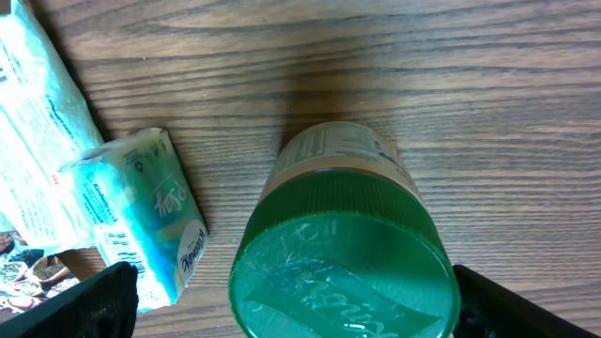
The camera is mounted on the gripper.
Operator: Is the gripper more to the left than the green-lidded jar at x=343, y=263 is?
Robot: Yes
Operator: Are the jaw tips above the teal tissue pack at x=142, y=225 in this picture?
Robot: No
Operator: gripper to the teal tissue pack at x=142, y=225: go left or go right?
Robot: left
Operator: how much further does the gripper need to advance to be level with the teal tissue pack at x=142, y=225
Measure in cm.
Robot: 3.5
